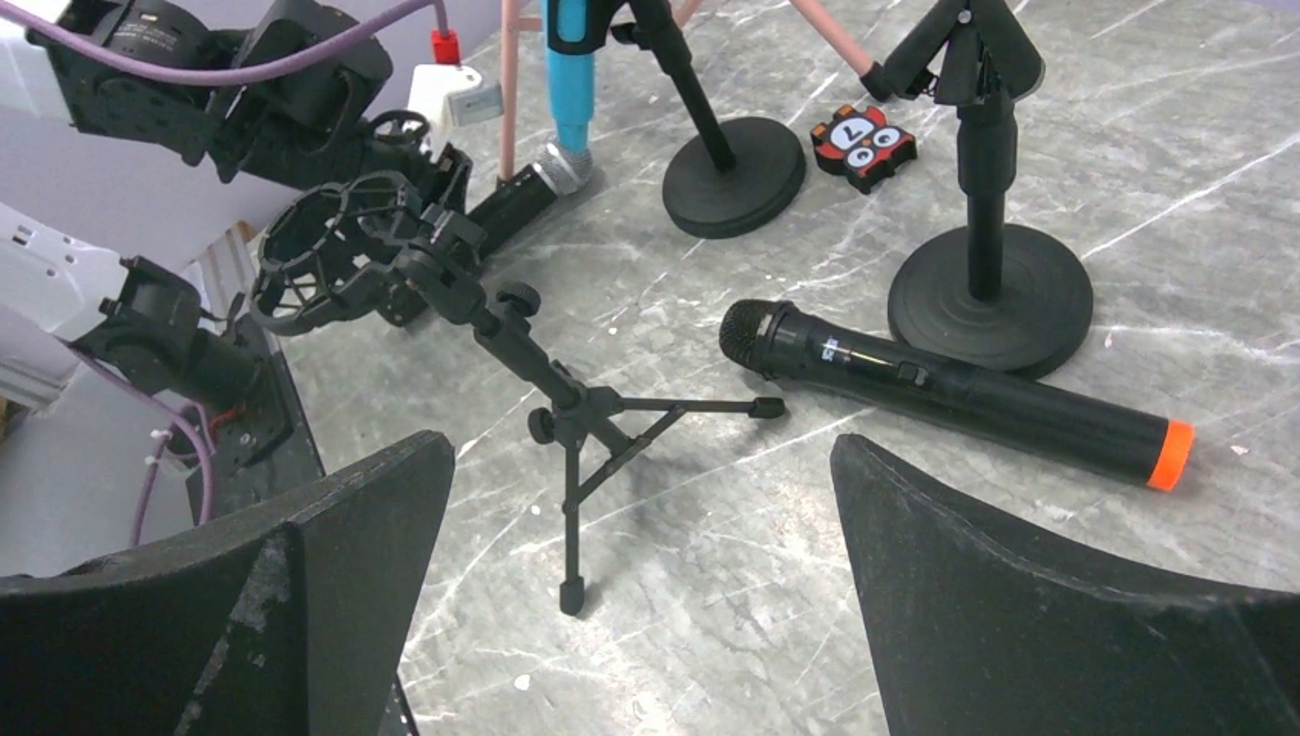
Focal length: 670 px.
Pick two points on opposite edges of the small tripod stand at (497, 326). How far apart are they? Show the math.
True size ≈ 21.5 cm
Edges: (357, 181), (628, 461)
Size in the image = √((628 - 357)² + (461 - 181)²) = 390 px
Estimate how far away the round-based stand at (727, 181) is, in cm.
50.4
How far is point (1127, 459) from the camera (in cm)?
30.6
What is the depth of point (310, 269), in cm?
30.4
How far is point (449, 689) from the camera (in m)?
0.41
